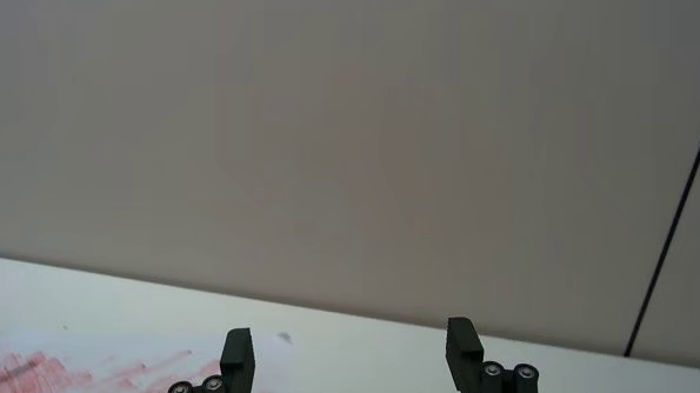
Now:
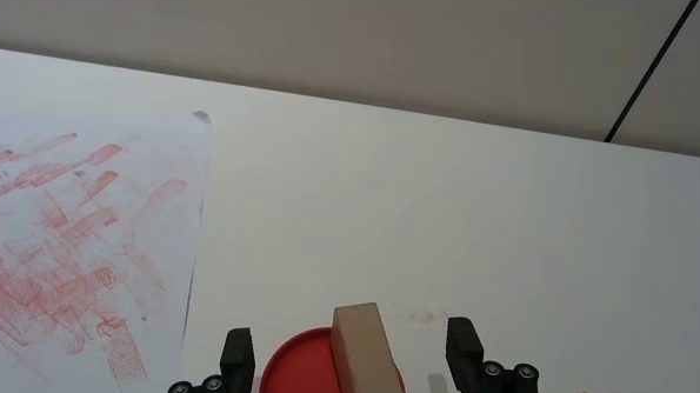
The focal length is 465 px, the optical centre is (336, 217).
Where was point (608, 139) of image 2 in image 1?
[627, 352]
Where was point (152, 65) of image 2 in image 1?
[246, 292]
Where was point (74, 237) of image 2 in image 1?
out of view
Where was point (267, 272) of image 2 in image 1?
out of view
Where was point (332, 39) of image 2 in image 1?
[386, 276]
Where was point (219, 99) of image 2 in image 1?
[298, 321]
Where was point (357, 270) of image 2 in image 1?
out of view
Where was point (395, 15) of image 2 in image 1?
[433, 260]
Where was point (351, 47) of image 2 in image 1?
[400, 282]
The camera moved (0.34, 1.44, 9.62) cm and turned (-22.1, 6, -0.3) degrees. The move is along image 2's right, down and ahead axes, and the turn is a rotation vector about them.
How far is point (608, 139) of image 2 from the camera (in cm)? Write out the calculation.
In image 1: (627, 352)
Lens distortion: small
Without the rotation = (627, 352) rotated by (22.1, -6, 0.3) degrees = (554, 168)
Shift in x = 554 - 608 = -54 px
Pixels from centre = 554 - 336 = 218 px
Depth = (focal length * move right - pixels from centre * move ahead) / shift = (465 * 0.34 - 218 * 9.62) / (-54) = (158.1 - 2097.16) / (-54) = -1939.06 / (-54) = 35.9 cm
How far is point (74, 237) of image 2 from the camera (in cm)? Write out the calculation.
In image 1: out of view, so can't triangulate
Depth: about 25.5 cm
